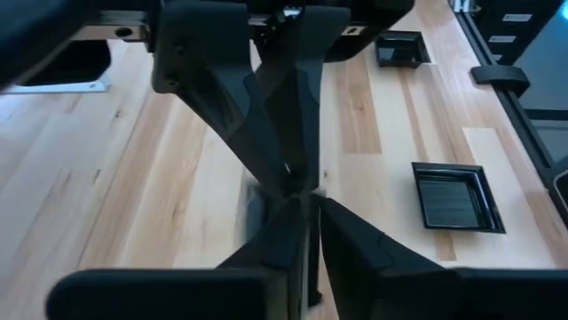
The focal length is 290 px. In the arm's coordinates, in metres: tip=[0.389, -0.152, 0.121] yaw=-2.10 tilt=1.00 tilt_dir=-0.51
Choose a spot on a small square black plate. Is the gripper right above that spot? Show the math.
Small square black plate: pixel (458, 207)
Where the gripper would land: (307, 294)
Error right in the picture ≈ 0.132 m
Error up in the picture ≈ 0.066 m
Picture right, in the arm's axes = (cos(yaw), sin(yaw)) = (cos(-2.10), sin(-2.10)) = (-0.505, -0.863)
Picture up, in the arm's axes = (-sin(yaw), cos(yaw)) = (0.863, -0.505)
Move = error right × picture right + error up × picture up = 0.132 × (-0.505, -0.863) + 0.066 × (0.863, -0.505) = (-0.010, -0.147) m
Goal = tip + move = (0.389, -0.152) + (-0.010, -0.147) = (0.379, -0.299) m
Distance to move = √((-0.010)² + (-0.147)²) = 0.147 m
Lined up (within 0.02 m)? 0.147 ≥ 0.02, so no
